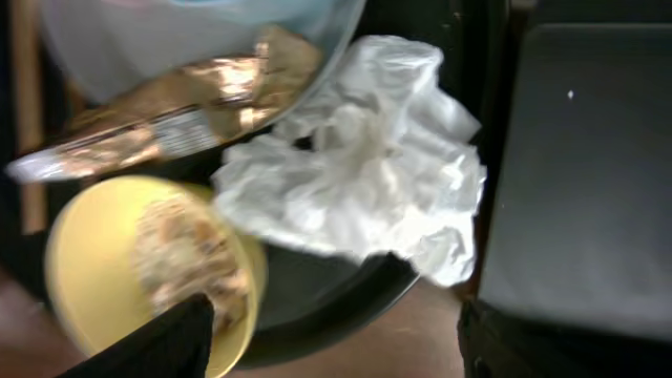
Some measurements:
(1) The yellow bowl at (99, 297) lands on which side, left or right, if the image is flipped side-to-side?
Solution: right
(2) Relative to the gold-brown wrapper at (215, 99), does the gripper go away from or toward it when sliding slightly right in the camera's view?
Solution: away from
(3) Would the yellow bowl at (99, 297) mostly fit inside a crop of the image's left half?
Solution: yes
